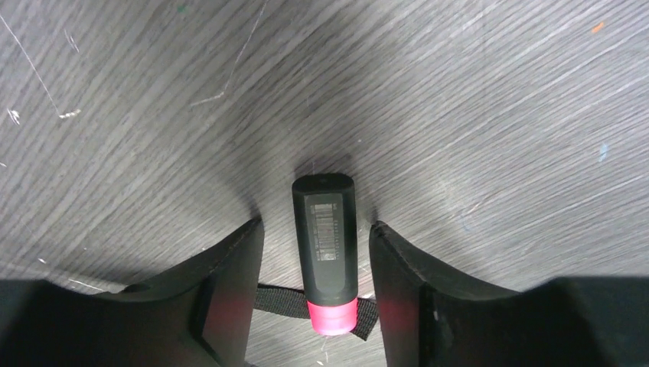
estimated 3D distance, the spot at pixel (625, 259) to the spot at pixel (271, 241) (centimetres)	18.9
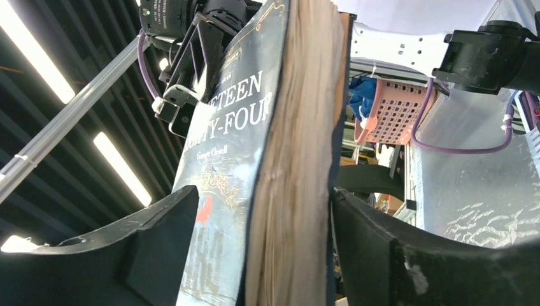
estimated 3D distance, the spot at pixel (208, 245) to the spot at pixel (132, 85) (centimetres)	303.6
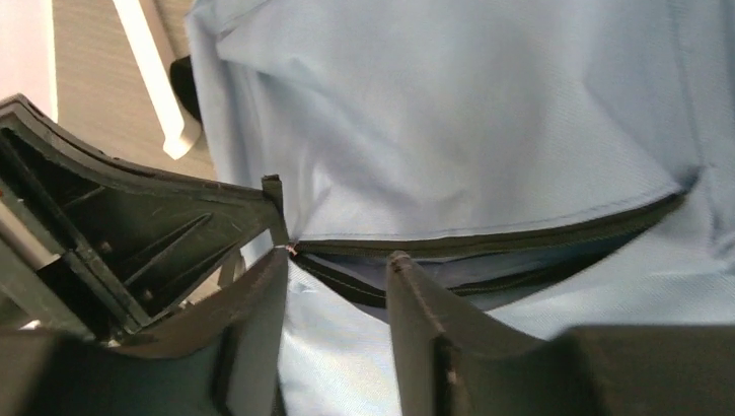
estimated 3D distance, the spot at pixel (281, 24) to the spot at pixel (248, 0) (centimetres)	4.6
